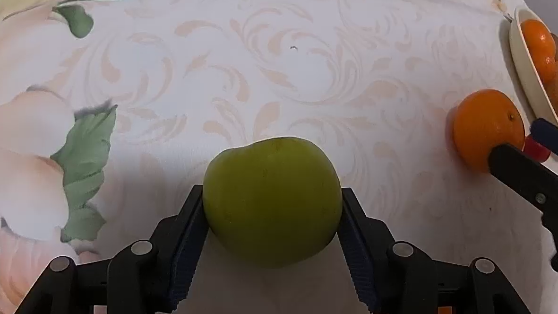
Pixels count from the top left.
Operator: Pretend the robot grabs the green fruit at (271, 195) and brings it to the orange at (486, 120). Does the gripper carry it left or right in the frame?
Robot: Right
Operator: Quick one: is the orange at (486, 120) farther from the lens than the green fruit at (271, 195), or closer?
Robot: Farther
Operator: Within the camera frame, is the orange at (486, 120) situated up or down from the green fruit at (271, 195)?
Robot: Up
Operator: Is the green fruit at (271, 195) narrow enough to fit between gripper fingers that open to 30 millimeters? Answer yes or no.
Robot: No
